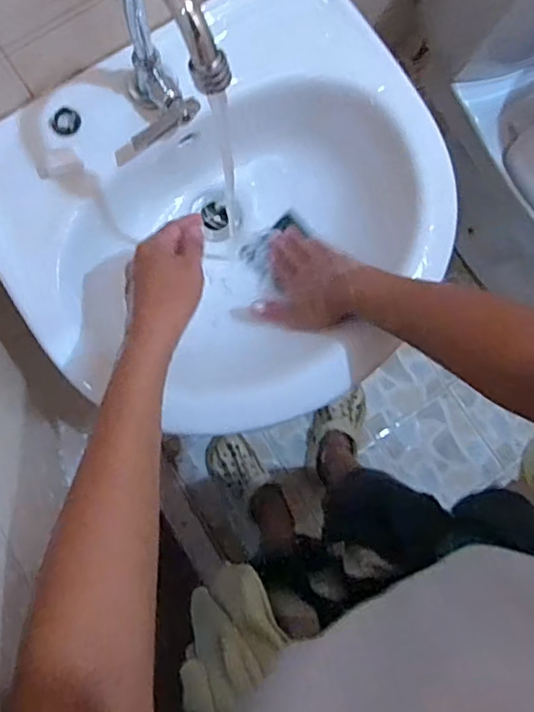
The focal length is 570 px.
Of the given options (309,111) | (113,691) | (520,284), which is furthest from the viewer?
(520,284)

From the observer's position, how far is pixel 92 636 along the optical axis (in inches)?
12.80

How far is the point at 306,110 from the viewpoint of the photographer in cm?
58.2

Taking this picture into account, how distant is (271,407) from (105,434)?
0.20 meters

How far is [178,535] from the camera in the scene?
1.25 m

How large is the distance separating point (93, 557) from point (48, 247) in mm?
277

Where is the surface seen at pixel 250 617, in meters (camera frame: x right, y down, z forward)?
(-0.020, 0.215, 0.550)

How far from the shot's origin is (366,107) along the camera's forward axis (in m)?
0.55

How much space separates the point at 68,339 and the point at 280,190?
29.4 centimetres

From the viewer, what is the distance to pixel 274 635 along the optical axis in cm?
51.8

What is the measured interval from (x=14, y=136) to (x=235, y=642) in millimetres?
488

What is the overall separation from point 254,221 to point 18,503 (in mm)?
379

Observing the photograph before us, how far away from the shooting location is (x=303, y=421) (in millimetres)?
1310

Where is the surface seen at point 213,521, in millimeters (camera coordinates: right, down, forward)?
(-120, 321, 1261)

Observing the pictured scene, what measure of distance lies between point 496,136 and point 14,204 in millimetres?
798

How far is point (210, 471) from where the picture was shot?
1256mm

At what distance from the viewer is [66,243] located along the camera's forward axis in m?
0.50

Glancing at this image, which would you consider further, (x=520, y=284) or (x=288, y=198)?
(x=520, y=284)

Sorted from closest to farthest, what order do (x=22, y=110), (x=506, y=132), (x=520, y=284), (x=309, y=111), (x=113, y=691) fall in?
1. (x=113, y=691)
2. (x=22, y=110)
3. (x=309, y=111)
4. (x=506, y=132)
5. (x=520, y=284)

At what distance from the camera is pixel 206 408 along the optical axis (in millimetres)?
541

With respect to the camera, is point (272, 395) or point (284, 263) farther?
point (284, 263)

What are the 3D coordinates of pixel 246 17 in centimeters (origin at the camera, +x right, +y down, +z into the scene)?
(-2.1, -36.1, 54.5)

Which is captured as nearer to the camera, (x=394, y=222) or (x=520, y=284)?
(x=394, y=222)
